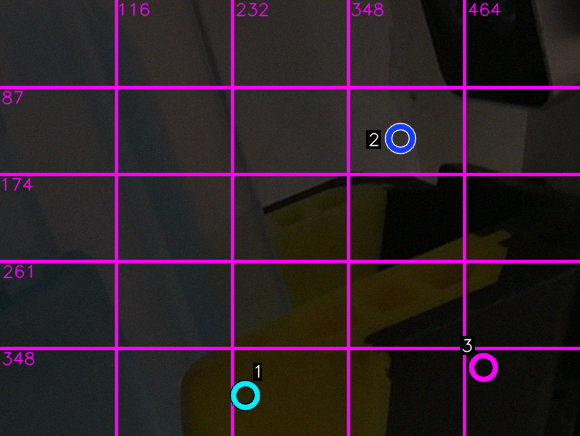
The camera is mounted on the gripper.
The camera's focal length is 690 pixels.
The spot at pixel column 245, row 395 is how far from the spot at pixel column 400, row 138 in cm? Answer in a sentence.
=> Taking depth into account, the spot at pixel column 400, row 138 and the spot at pixel column 245, row 395 are 46.1 cm apart.
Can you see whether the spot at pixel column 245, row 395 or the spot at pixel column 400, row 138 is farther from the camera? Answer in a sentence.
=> When the spot at pixel column 245, row 395 and the spot at pixel column 400, row 138 are compared by camera distance, the farther is the spot at pixel column 400, row 138.
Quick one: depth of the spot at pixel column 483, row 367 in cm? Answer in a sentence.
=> The range from the camera to the spot at pixel column 483, row 367 is 12.2 cm.
